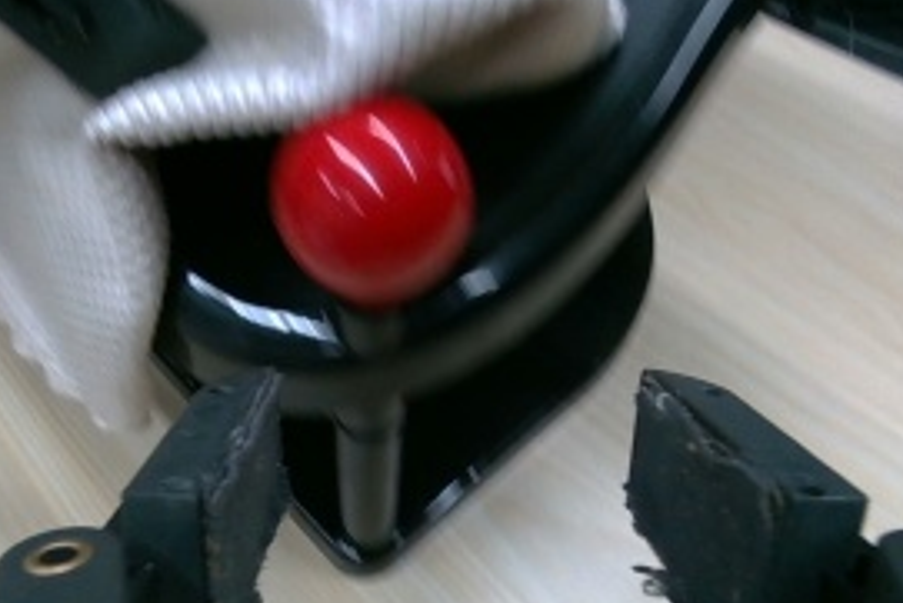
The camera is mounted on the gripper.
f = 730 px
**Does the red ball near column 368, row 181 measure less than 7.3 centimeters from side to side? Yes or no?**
Yes

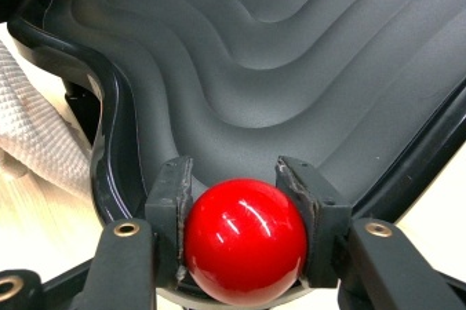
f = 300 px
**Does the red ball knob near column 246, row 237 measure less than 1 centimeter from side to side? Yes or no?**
No

